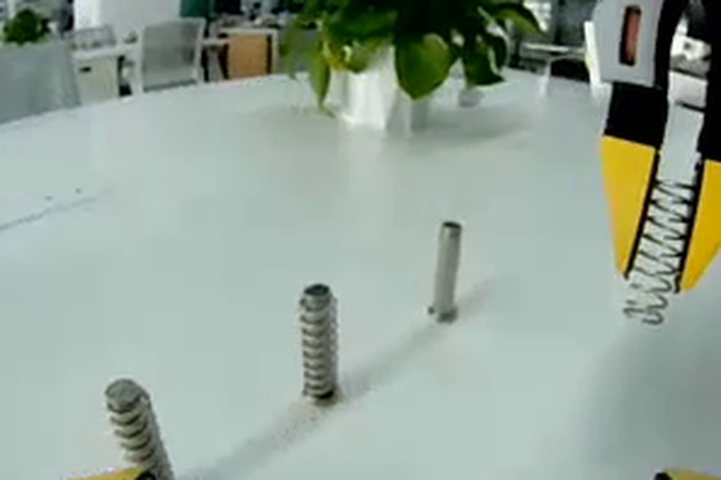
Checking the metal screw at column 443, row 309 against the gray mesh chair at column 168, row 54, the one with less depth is the metal screw.
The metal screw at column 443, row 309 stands 53 millimeters high.
